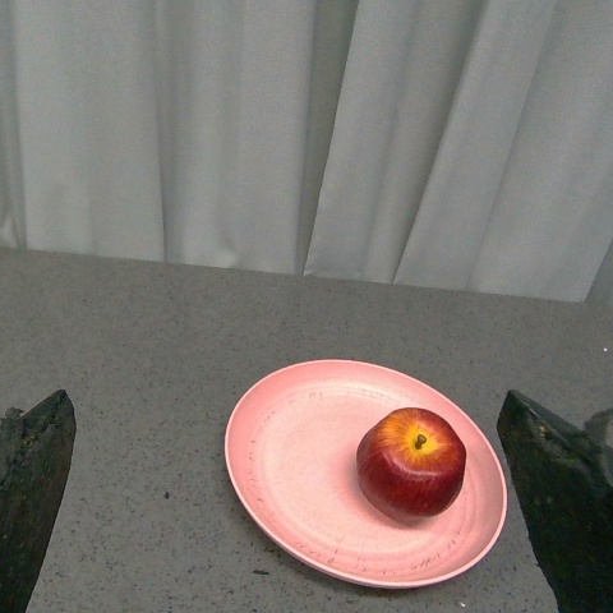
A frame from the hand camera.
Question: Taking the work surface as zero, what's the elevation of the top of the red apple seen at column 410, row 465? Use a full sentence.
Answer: The top of the red apple seen at column 410, row 465 is 0.078m above the work surface.

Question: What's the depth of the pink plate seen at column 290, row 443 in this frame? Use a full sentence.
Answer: Measured from the camera, the pink plate seen at column 290, row 443 is 0.459m away.

